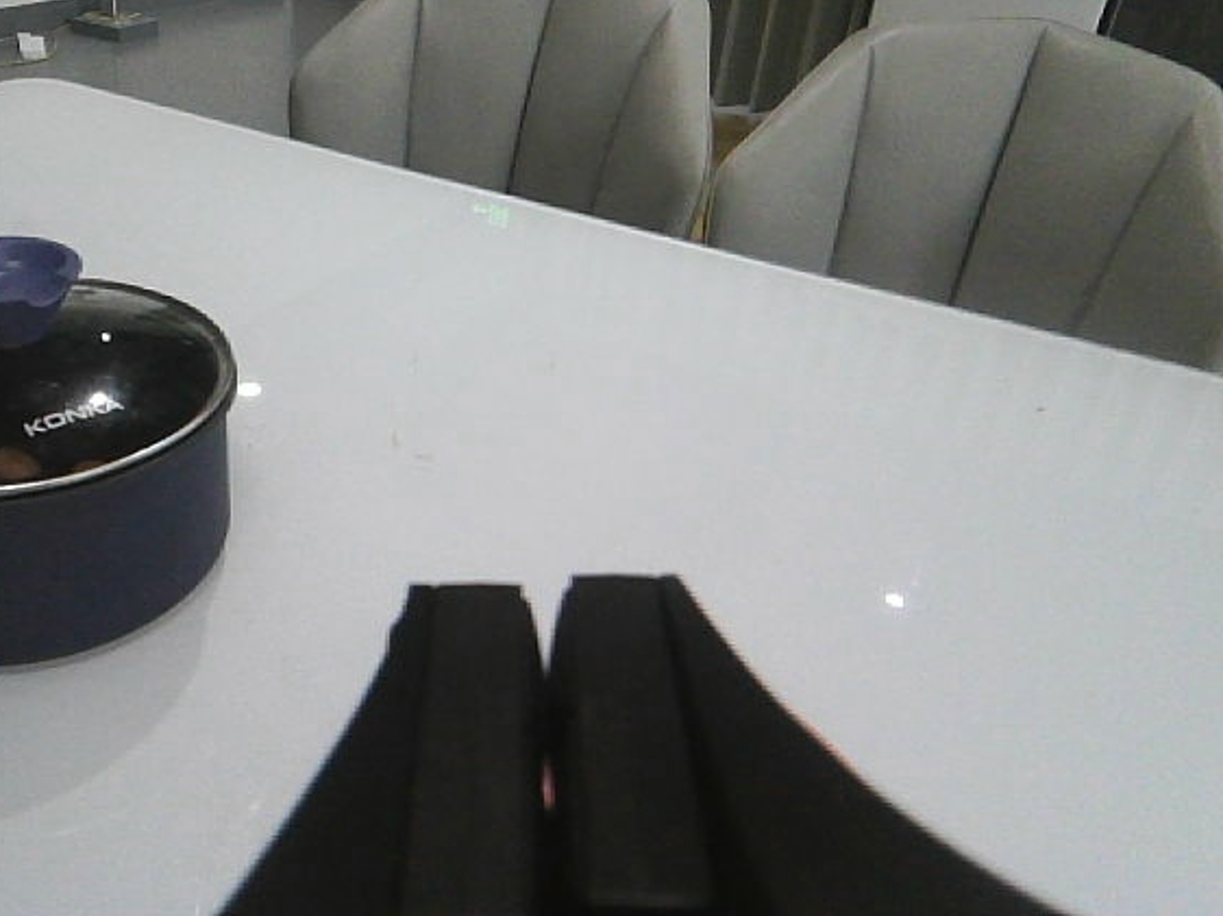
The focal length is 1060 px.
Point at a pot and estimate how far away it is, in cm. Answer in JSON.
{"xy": [31, 503], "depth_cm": 36.8}
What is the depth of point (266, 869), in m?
0.071
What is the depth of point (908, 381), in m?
0.695
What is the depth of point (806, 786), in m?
0.078
